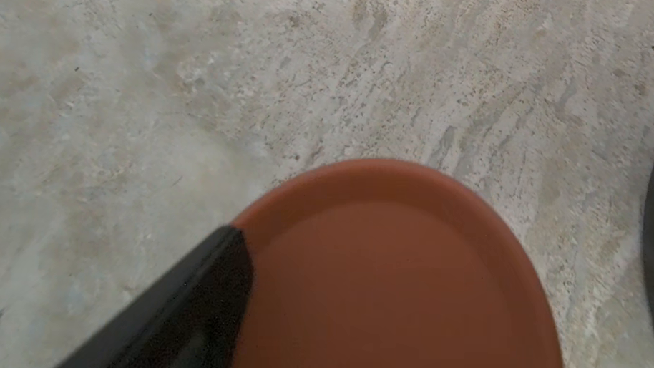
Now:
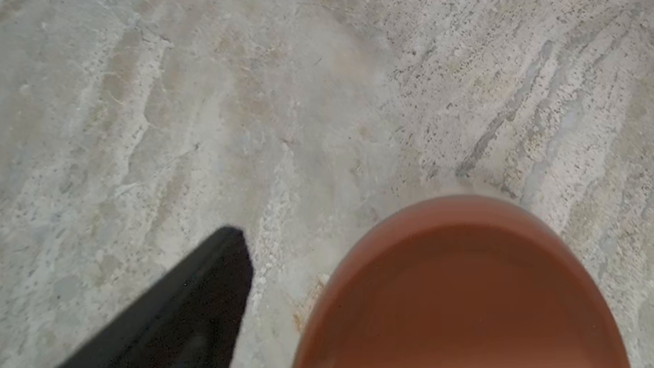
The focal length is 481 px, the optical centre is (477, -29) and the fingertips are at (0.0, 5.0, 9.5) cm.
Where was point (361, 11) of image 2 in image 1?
[235, 116]
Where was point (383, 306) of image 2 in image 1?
out of view
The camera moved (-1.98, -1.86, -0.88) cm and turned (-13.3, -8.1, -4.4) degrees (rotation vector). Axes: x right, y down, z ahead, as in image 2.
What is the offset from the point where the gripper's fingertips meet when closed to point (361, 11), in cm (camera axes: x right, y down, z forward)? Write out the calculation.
Same point in image 1: (235, 116)
Lens distortion: small
Without the rotation = (235, 116) rotated by (13.3, 8.1, 4.4) degrees = (317, -19)
Shift in x = 317 - 361 = -44 px
Pixels from centre = 317 - 477 = -160 px
Depth = (focal length · move right - pixels from centre · move ahead) / shift = (481 · (-1.98) - (-160) · (-0.88)) / (-44) = (-952.38 - 140.8) / (-44) = -1093.18 / (-44) = 24.8 cm
Right of the camera ≈ -6.0 cm
Down from the camera ≈ 1.9 cm
From the fingertips = (right, down, depth) - fingertips = (-6.0, 1.9, 24.8) - (0.0, 5.0, 9.5) = (-6.0, -3.1, 15.3) cm
If I closed now, would that point be between the fingertips? no
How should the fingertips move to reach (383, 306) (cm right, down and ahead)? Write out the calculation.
Same point in image 1: out of view, so can't triangulate
Depth by eye ≈ 11.0 cm
Right of the camera ≈ -2.2 cm
Down from the camera ≈ 7.2 cm
From the fingertips = (right, down, depth) - fingertips = (-2.2, 7.2, 11.0) - (0.0, 5.0, 9.5) = (-2.2, 2.2, 1.5) cm
If I closed now, would that point be between the fingertips? no
